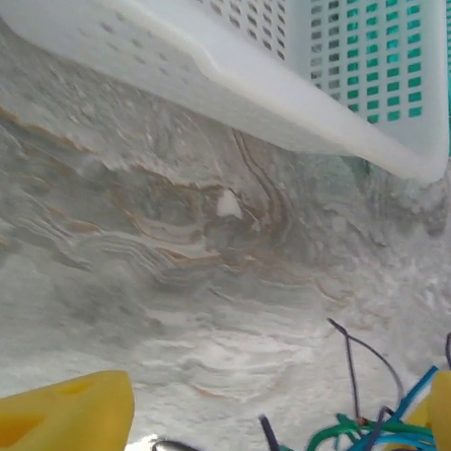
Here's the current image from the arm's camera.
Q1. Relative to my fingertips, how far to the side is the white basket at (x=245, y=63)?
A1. 10 mm left

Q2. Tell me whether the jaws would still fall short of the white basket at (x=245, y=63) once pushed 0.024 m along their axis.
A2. yes

